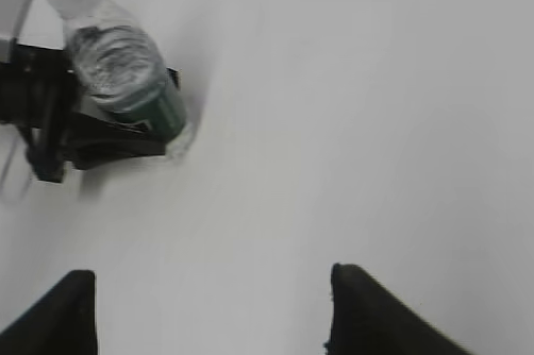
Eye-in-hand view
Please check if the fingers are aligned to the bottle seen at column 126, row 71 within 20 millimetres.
no
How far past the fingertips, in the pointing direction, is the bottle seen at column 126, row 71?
Looks like 25.2 centimetres.
